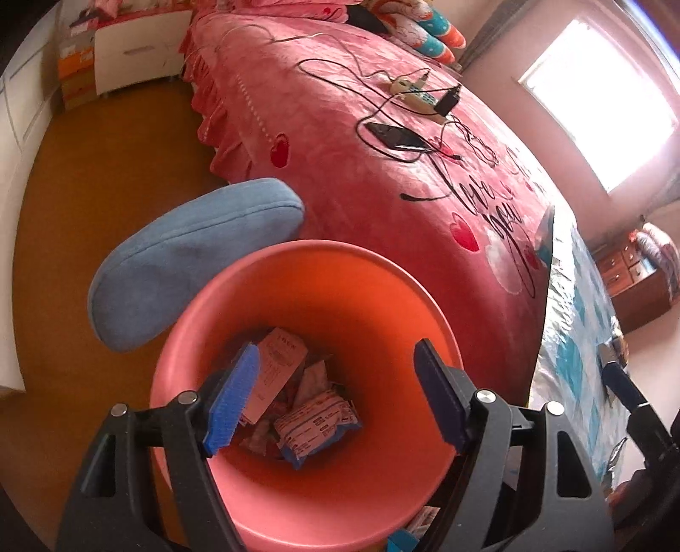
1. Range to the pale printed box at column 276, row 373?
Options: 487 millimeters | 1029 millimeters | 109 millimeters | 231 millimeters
231 millimeters
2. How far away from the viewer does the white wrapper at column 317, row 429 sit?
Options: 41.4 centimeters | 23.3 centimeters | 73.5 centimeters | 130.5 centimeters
23.3 centimeters
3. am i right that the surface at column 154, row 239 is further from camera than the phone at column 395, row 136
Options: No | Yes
No
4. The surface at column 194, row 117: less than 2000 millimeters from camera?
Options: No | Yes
Yes
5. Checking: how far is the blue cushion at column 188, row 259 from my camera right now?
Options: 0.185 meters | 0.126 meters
0.185 meters
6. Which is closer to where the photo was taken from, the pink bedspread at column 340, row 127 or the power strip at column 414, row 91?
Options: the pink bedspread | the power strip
the pink bedspread
